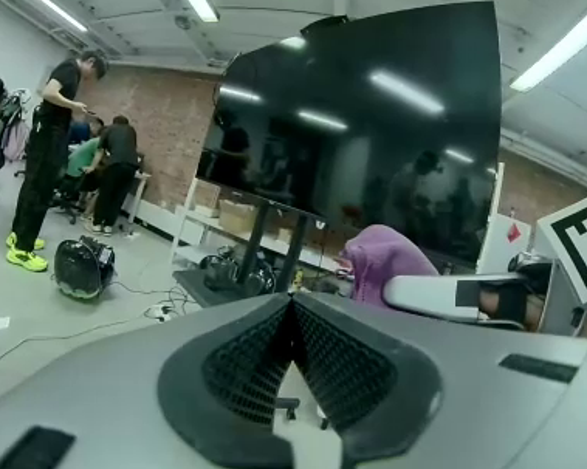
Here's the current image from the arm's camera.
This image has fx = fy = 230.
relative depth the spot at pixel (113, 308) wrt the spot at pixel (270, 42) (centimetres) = -97
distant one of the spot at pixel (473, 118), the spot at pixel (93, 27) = spot at pixel (93, 27)
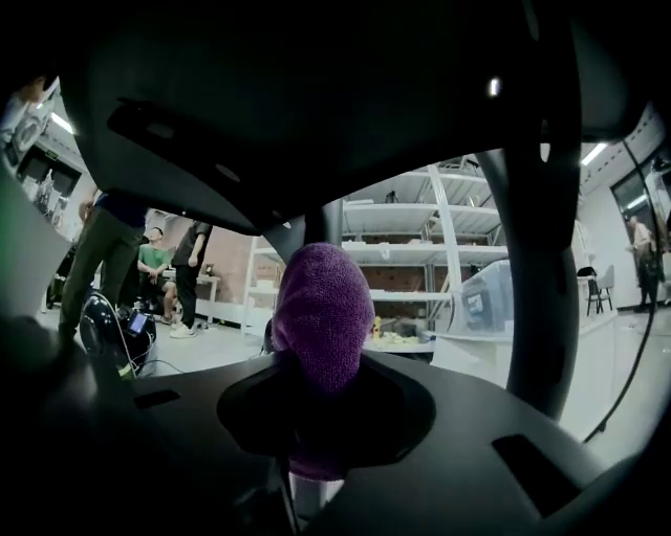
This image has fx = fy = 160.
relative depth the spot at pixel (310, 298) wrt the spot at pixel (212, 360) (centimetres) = -82
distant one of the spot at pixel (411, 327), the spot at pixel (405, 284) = spot at pixel (405, 284)
